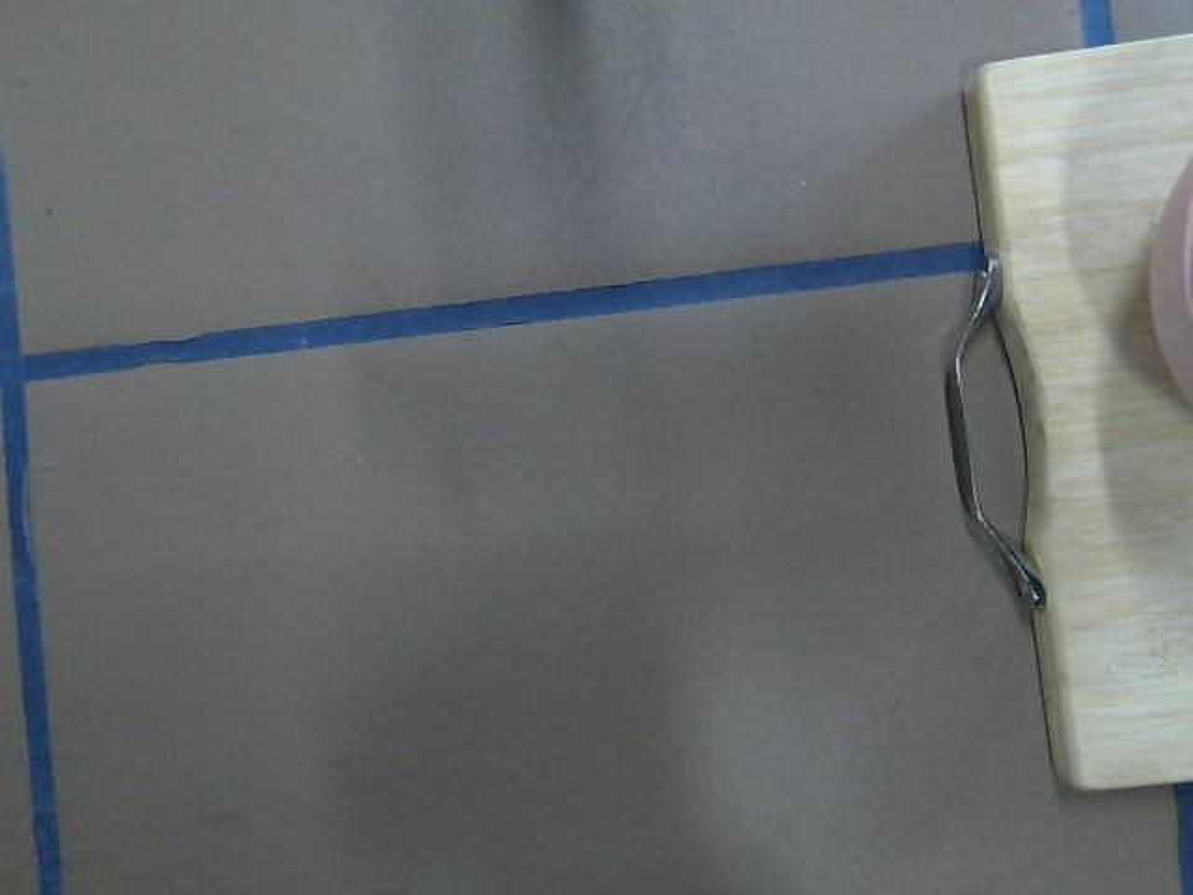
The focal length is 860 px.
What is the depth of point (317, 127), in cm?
31.5
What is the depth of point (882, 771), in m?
0.29
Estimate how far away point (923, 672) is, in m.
0.29
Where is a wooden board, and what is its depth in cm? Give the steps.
Pixel: (1078, 135)
Edges: (1079, 51), (1079, 785)
Size in the image = 785 - 51 = 734 px
Physical size: about 23.9 cm
Distance = focal length * physical size / size in the image = 860 * 23.9 / 734 = 28.0 cm
